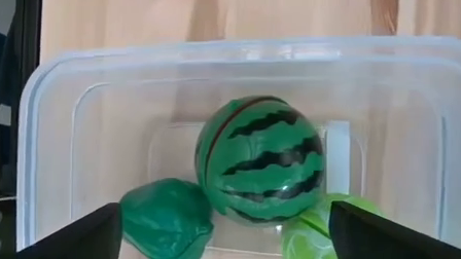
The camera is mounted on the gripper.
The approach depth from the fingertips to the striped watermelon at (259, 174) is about 0.029 metres.
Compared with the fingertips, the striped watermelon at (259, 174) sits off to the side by 0.014 metres to the right.
